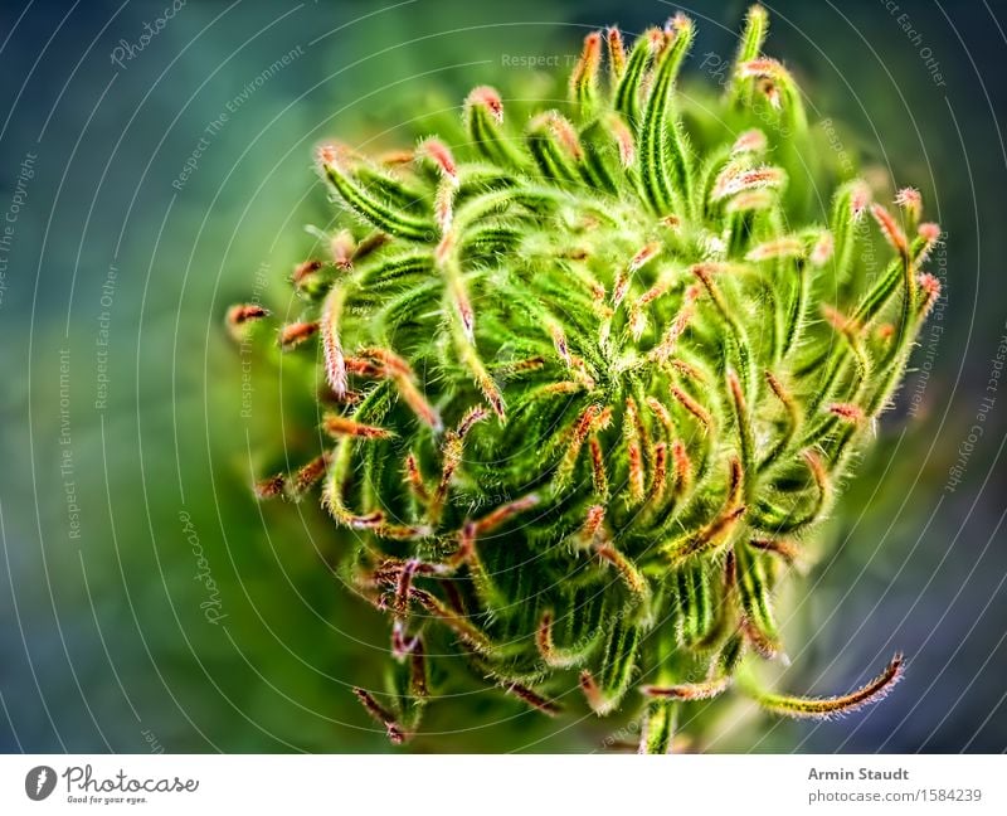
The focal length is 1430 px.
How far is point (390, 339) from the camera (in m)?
0.079
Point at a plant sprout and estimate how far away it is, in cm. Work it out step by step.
Position in the image: (602, 379)
Opposite edges: (405, 737), (758, 6)
Apparent span = sqrt((758 - 405)^2 + (737 - 6)^2) = 812 px
Physical span: about 4.5 cm
Distance = focal length * physical span / apparent span = 1430 * 4.5 / 812 = 7.9 cm
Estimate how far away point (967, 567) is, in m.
0.097
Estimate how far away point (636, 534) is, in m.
0.078
